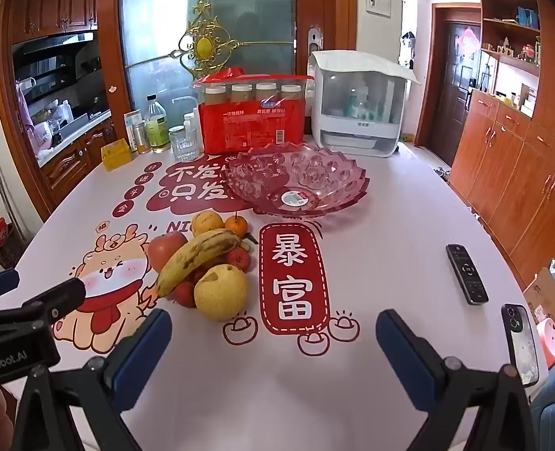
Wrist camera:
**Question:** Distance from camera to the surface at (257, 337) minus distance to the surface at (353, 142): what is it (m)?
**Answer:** -0.381 m

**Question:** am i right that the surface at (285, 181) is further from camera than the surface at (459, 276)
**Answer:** yes

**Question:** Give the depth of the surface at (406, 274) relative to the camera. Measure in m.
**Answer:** 0.346 m

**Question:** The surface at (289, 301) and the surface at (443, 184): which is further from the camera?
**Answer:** the surface at (443, 184)

